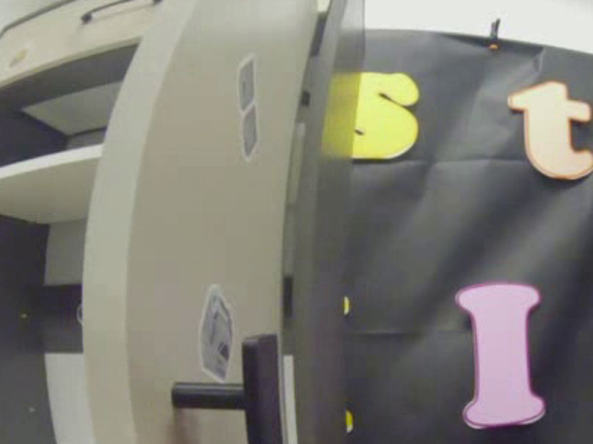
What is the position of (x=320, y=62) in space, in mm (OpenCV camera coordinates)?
(9, -169, 419)

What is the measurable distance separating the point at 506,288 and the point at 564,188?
0.908ft

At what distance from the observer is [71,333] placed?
0.685 meters

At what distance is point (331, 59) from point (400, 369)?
26.08 inches

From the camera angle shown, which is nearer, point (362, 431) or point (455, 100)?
point (362, 431)

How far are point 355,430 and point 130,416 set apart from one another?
809mm

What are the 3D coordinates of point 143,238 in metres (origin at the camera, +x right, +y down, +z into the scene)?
(-0.048, 0.003, 0.142)

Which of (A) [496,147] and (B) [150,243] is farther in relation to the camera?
(A) [496,147]

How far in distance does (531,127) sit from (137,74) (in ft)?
3.126

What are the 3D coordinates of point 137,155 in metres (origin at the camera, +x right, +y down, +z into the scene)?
(-0.049, -0.025, 0.137)

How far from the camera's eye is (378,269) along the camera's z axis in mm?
903

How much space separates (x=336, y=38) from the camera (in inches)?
16.65

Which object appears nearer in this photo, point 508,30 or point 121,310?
point 121,310

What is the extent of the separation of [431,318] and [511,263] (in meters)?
0.200

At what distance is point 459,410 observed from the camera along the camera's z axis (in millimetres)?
779

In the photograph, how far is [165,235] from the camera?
0.527 ft

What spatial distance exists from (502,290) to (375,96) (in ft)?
1.820

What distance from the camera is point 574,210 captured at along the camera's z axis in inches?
32.93

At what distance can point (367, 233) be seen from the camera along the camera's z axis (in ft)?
3.060

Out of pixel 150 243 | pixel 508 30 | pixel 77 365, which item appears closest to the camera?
pixel 150 243

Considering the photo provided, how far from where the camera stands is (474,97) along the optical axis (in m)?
0.973

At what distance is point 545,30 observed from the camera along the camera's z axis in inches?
39.16

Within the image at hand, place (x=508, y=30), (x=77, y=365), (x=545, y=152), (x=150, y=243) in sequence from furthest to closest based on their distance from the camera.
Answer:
1. (x=508, y=30)
2. (x=545, y=152)
3. (x=77, y=365)
4. (x=150, y=243)
